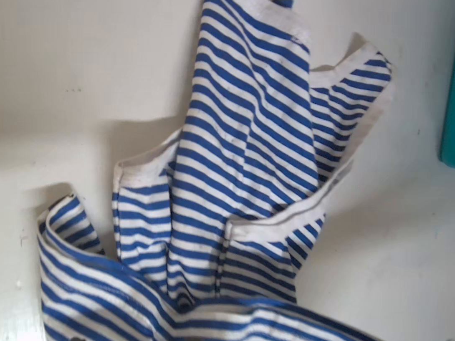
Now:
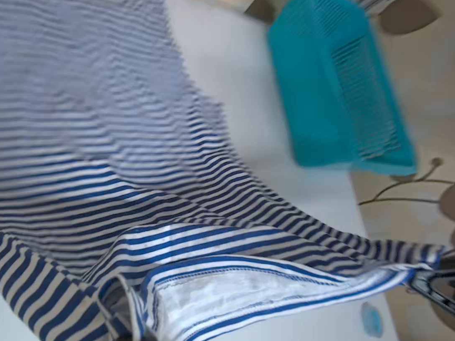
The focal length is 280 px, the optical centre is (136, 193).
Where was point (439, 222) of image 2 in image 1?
out of view
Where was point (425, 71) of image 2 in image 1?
out of view
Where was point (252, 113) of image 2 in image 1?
[404, 64]
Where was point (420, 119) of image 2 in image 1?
out of view
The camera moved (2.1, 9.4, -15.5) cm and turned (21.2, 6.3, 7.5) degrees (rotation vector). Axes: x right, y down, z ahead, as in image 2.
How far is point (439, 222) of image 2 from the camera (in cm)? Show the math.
Same point in image 1: out of view, so can't triangulate
Depth by eye ≈ 55.1 cm
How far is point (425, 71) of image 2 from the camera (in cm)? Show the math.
Same point in image 1: out of view, so can't triangulate
Depth by eye ≈ 55.8 cm
